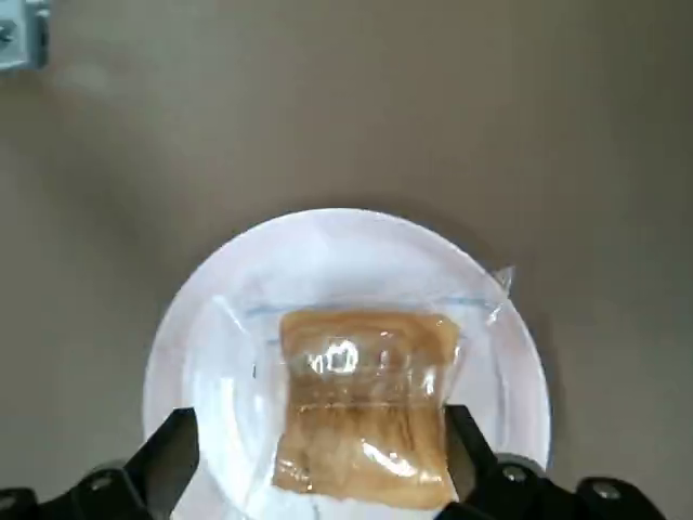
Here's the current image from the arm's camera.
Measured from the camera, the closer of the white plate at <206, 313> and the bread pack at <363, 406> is the bread pack.
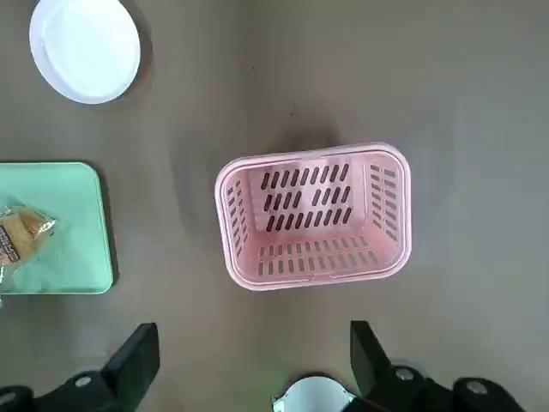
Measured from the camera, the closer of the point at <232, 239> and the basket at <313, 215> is the point at <232, 239>.
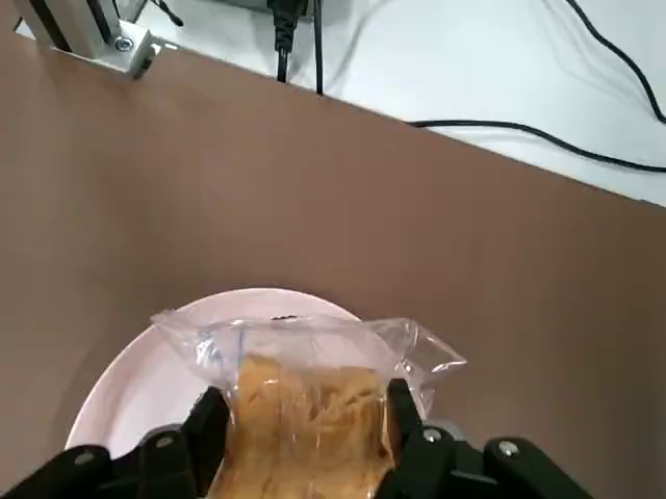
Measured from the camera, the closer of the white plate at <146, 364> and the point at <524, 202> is the white plate at <146, 364>.
